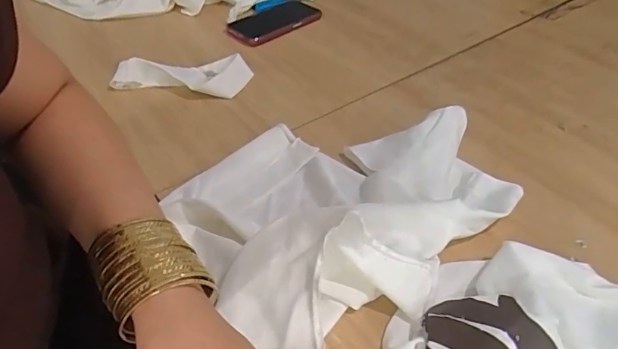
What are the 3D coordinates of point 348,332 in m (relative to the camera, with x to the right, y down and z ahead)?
(0.033, 0.132, 0.364)

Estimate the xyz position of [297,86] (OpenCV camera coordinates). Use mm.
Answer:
(-17, -128, 632)

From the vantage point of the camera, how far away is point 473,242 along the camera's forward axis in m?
0.438

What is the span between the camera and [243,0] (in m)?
0.794

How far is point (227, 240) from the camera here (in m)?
0.385

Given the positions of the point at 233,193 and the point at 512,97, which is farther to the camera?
the point at 512,97

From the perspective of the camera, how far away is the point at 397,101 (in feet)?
1.984

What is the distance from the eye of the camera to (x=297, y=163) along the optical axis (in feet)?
1.598

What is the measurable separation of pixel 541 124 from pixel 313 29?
39.7cm

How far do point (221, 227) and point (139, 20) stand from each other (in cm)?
53.4

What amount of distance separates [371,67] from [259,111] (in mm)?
204

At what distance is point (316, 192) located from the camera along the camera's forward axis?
18.44 inches

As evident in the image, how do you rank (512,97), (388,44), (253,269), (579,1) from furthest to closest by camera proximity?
(579,1) → (388,44) → (512,97) → (253,269)

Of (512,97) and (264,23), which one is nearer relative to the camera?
(512,97)

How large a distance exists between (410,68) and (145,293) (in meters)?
0.552

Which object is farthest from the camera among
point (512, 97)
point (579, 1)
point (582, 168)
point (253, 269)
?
point (579, 1)

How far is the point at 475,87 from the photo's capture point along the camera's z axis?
0.622m

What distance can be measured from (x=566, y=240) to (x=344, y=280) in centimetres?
23.9

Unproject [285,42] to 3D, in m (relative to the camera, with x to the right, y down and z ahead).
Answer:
(-0.039, -0.216, 0.718)

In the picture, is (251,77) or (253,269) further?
(251,77)

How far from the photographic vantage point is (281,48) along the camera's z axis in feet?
2.318

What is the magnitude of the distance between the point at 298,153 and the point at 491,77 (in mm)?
334

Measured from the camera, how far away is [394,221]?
40.6cm
